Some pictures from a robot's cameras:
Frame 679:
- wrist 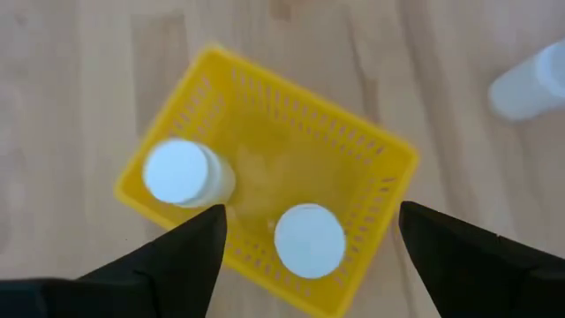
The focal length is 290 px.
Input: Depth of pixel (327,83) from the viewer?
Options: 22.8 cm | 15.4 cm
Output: 22.8 cm
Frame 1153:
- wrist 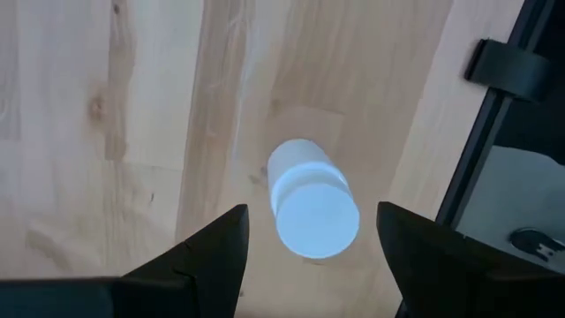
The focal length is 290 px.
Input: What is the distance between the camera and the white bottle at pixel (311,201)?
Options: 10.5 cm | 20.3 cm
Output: 10.5 cm
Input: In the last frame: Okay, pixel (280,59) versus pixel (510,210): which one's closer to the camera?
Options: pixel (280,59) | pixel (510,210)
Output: pixel (280,59)
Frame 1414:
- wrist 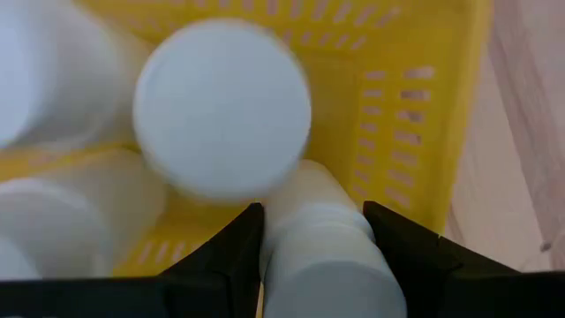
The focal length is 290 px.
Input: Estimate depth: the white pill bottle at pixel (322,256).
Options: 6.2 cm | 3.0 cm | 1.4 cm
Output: 6.2 cm
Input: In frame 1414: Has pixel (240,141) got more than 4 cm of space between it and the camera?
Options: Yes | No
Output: Yes
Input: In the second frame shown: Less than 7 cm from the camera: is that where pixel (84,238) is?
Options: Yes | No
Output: No
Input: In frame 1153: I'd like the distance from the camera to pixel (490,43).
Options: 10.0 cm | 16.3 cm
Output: 16.3 cm
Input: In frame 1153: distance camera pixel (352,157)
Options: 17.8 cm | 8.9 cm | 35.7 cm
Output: 17.8 cm
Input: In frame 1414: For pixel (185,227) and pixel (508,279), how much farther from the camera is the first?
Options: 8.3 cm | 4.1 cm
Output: 8.3 cm
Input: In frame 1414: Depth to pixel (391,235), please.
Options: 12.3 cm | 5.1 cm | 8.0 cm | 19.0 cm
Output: 8.0 cm
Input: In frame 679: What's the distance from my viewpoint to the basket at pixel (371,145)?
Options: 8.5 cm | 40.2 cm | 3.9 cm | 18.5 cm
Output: 18.5 cm
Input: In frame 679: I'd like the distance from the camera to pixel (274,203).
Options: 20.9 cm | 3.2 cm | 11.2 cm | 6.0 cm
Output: 20.9 cm
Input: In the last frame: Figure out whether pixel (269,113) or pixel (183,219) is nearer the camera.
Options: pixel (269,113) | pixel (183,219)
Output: pixel (269,113)
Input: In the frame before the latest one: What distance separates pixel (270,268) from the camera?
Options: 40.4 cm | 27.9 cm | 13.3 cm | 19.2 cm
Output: 19.2 cm
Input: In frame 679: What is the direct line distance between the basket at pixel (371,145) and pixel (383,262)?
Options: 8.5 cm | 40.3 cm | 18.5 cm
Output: 8.5 cm
